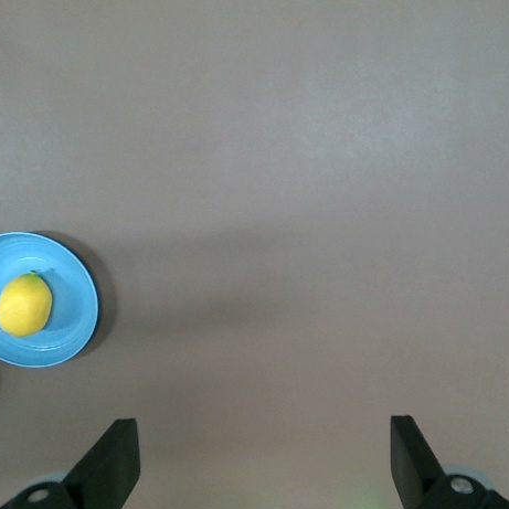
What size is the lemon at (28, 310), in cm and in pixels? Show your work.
True size ≈ 7.0 cm
Endpoints: (5, 287), (44, 326)
Apparent size = √((44 - 5)² + (326 - 287)²) = 55 px
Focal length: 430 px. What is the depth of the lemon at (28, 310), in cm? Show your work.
Distance from the camera = focal length × true size / apparent size = 430 × 7.0 / 55 = 54.7 cm
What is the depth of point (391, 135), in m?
0.570
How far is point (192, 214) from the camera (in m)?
0.592
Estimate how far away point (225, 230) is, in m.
0.597
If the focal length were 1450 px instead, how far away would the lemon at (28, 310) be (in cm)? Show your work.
Distance from the camera = focal length × true size / apparent size = 1450 × 7.0 / 55 = 184.5 cm
